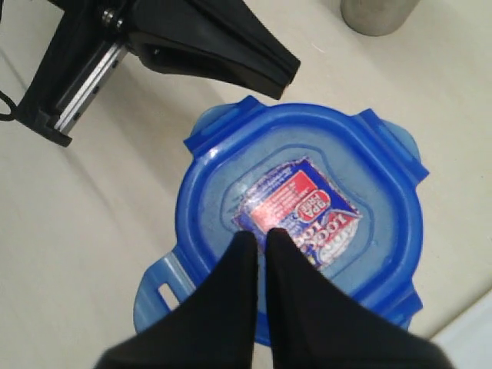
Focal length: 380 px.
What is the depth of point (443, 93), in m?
0.32
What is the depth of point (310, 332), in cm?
6.1
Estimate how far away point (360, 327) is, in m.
0.06
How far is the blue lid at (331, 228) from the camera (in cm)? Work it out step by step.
Real size ~ 8.4 cm
Edges: (175, 212), (423, 238)
Apparent size = sqrt((423 - 175)**2 + (238 - 212)**2) = 249 px
Distance from the camera = focal length * real size / apparent size = 380 * 8.4 / 249 = 12.8 cm
